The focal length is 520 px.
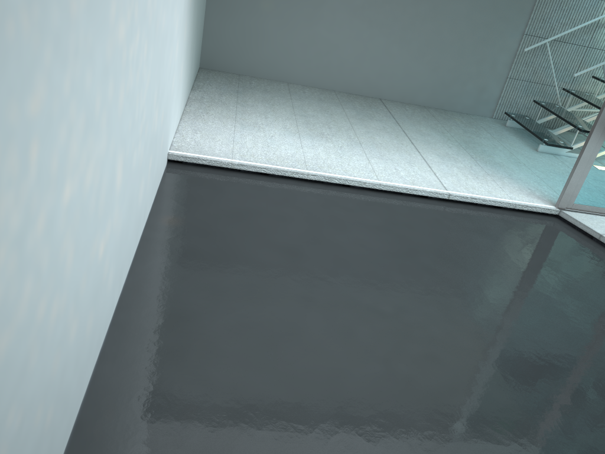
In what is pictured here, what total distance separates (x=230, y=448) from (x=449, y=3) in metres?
4.28

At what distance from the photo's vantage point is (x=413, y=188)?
318cm

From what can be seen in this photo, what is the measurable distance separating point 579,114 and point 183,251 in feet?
14.9

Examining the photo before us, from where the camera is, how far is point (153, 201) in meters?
2.55

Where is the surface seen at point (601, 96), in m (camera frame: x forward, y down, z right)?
(4.89, -1.05, 2.79)

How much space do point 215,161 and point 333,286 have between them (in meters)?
1.15

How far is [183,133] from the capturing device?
127 inches

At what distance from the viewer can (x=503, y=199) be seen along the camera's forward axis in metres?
3.29

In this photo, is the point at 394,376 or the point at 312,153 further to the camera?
the point at 312,153

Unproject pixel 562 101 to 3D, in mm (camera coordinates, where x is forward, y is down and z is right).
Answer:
(5115, -1049, 2537)

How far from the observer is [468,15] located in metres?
4.66

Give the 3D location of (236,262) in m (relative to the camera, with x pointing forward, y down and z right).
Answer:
(2.23, 0.23, -0.28)

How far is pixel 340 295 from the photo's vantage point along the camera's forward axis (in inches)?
85.1

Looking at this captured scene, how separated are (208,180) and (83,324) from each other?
1.57 meters

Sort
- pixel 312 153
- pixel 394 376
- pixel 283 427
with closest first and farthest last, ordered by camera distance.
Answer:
pixel 283 427, pixel 394 376, pixel 312 153

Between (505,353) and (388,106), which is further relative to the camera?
(388,106)

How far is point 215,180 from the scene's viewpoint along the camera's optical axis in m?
2.88

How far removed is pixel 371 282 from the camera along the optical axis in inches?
90.2

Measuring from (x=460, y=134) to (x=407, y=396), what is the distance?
311cm

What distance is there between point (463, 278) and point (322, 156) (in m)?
1.27

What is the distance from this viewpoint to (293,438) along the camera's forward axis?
4.94 feet

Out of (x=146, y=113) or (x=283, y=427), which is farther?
(x=146, y=113)

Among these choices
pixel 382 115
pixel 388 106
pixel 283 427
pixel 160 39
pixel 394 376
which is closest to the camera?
pixel 283 427
